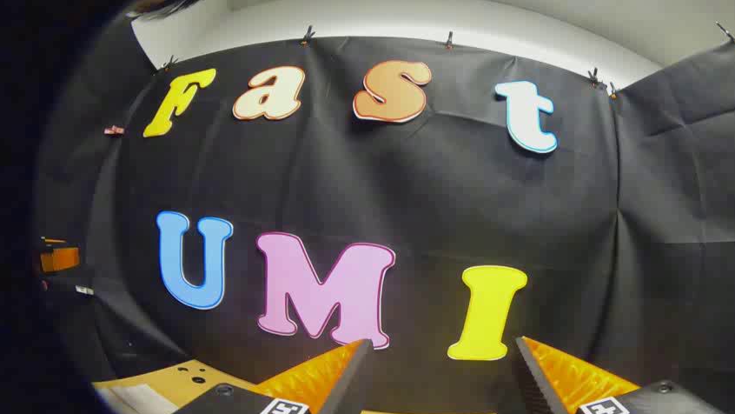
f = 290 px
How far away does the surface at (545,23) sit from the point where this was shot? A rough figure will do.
108 cm.
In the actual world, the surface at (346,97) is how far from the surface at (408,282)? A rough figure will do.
59 cm.
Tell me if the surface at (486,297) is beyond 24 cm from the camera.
Yep.
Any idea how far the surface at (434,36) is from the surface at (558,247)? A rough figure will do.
96 cm.
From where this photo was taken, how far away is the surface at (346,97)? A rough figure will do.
75 cm.
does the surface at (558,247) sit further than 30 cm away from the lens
Yep.
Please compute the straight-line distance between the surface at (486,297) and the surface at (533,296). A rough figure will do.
13 cm.
